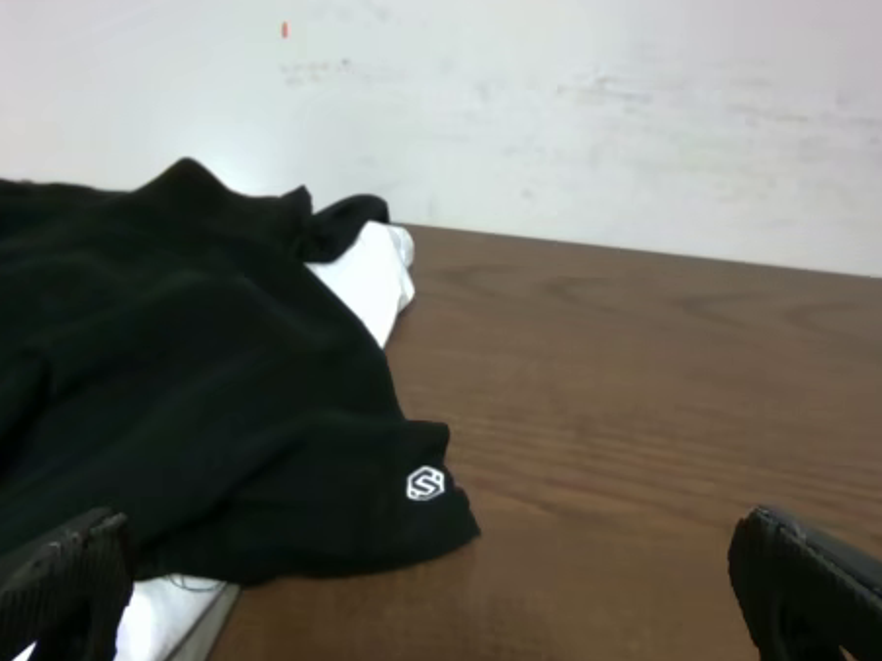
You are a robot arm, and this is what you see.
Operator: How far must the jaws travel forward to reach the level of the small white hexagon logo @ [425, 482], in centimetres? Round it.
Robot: Approximately 17 cm
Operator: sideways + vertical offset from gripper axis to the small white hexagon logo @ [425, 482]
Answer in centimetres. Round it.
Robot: 1 cm left, then 13 cm down
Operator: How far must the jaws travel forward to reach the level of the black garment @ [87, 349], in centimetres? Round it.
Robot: Approximately 19 cm
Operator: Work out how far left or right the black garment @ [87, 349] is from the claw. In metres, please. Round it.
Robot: 0.16 m left
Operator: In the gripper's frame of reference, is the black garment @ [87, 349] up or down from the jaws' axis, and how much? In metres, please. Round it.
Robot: 0.07 m down
